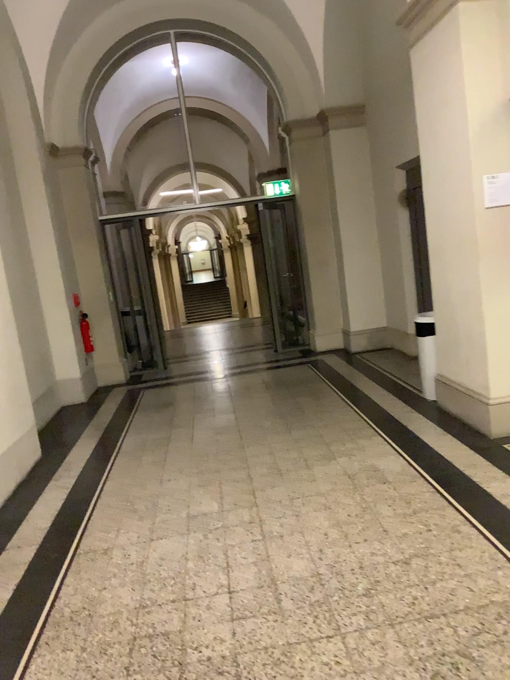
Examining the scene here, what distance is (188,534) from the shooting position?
304 centimetres

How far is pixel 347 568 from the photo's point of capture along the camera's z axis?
2533mm

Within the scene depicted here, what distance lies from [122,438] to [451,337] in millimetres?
2814

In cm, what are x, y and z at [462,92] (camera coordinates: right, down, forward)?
(133, -153, 361)

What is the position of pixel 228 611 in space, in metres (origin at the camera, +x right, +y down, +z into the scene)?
(-0.11, 1.16, 2.35)

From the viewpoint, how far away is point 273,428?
4645mm

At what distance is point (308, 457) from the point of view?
3922 millimetres

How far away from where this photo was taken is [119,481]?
154 inches

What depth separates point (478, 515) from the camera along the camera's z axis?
2.81m

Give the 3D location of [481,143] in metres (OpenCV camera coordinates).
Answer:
(1.44, -1.20, 3.59)

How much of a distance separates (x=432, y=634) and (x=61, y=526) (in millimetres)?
2204

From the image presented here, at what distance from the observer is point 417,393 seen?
494 centimetres

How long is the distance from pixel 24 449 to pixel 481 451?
3.33 metres

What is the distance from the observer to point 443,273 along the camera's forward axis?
4.23m

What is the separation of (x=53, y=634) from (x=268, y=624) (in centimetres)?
91

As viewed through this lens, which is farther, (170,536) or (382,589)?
(170,536)

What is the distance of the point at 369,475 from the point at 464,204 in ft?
6.20

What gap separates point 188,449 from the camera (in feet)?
14.4

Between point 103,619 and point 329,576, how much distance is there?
987 mm
